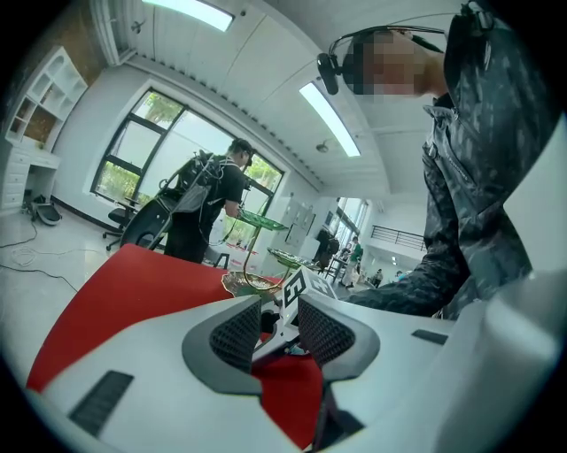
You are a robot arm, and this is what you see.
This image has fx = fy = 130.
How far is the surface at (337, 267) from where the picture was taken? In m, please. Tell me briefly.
The surface at (337, 267) is at a depth of 4.20 meters.
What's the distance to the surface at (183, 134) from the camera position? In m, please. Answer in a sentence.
The distance from the camera to the surface at (183, 134) is 1.93 meters.
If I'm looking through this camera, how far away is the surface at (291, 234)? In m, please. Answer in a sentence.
Looking through the camera, the surface at (291, 234) is about 2.99 meters away.
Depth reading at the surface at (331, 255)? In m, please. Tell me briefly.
The depth of the surface at (331, 255) is 3.66 meters.
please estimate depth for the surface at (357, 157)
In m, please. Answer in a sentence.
The image puts the surface at (357, 157) at a depth of 2.17 meters.
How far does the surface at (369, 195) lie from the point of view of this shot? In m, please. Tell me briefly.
The scene depth at the surface at (369, 195) is 2.68 meters.
